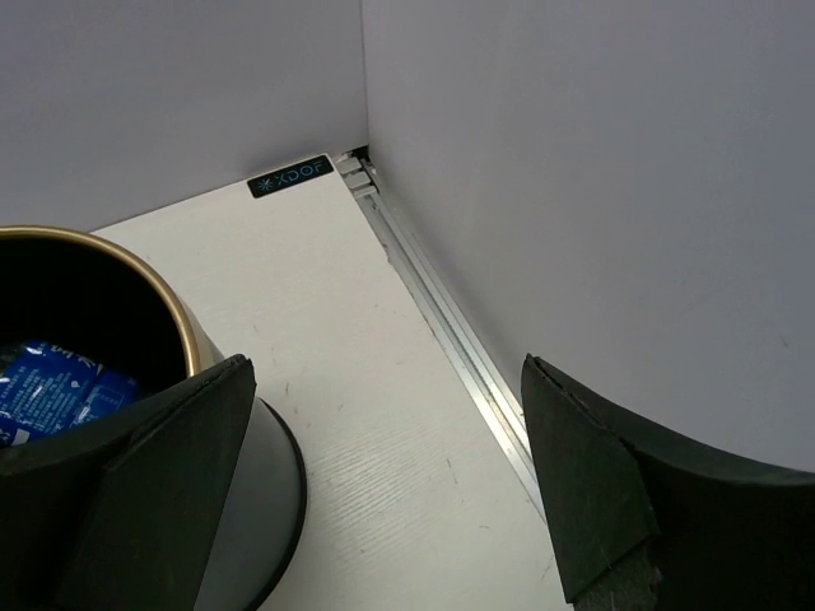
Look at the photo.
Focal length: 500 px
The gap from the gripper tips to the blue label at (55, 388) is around 10 inches.
